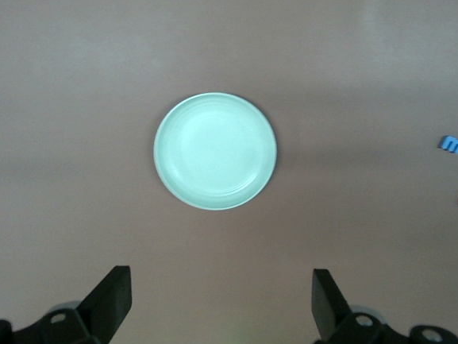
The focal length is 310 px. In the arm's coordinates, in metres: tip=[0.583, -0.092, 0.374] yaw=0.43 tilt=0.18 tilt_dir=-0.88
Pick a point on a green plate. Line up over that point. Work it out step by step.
Green plate: at (216, 144)
Going straight down, the gripper lands at: (225, 146)
Gap right in the image ≈ -0.016 m
Gap up in the image ≈ 0.005 m
Image right, in the arm's axes = (cos(yaw), sin(yaw)) = (cos(0.43), sin(0.43)) = (0.909, 0.417)
Image up, in the arm's axes = (-sin(yaw), cos(yaw)) = (-0.417, 0.909)
Move = gap right × image right + gap up × image up = -0.016 × (0.909, 0.417) + 0.005 × (-0.417, 0.909) = (-0.017, -0.002) m
New position = tip + move = (0.583, -0.092) + (-0.017, -0.002) = (0.566, -0.094) m
Distance to move = √((-0.017)² + (-0.002)²) = 0.017 m
Lined up before the move (within 0.02 m)? 0.017 < 0.02, so yes
